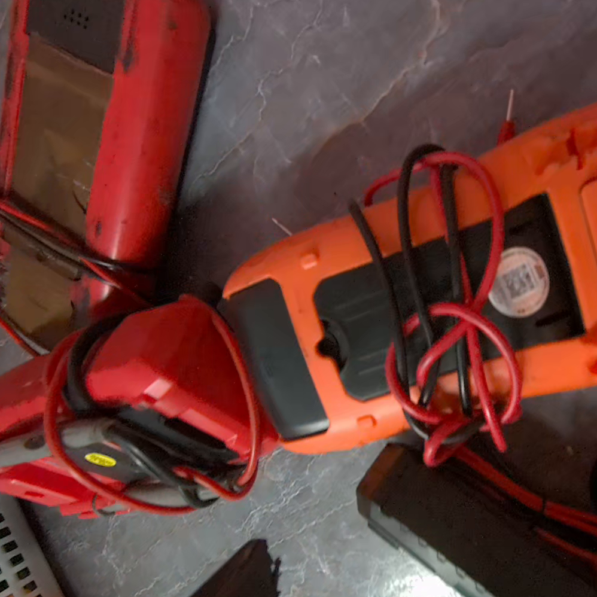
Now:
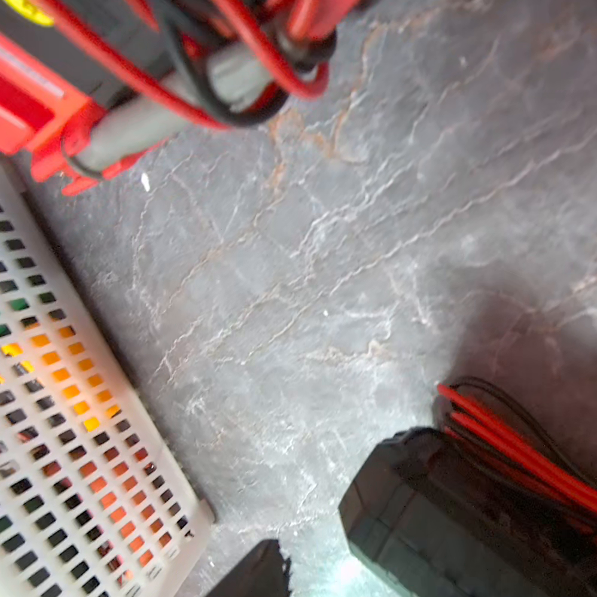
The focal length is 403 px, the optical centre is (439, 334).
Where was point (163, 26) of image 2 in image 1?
[178, 488]
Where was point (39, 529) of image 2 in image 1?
out of view
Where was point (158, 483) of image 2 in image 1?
out of view
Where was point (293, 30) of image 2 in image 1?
[238, 483]
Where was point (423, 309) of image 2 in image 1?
[322, 563]
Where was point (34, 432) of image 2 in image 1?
out of view
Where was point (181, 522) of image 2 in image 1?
out of view
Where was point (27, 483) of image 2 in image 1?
out of view
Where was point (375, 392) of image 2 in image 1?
out of view
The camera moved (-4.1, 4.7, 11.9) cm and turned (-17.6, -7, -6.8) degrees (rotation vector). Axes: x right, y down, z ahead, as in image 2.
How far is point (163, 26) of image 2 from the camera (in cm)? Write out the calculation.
In image 1: (178, 488)
Lens distortion: small, but non-square pixels can throw off triangulation
Depth by eye ~ 7.7 cm
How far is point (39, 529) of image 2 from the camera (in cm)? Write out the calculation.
In image 1: out of view, so can't triangulate
Depth by eye ~ 20.8 cm
